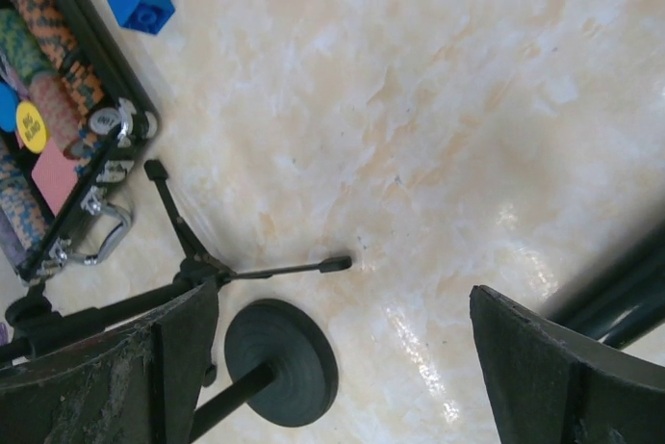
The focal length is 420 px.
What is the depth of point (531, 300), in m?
0.24
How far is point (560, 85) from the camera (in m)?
0.21
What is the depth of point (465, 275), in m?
0.26
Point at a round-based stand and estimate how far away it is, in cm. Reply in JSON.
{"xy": [276, 337], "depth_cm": 32.8}
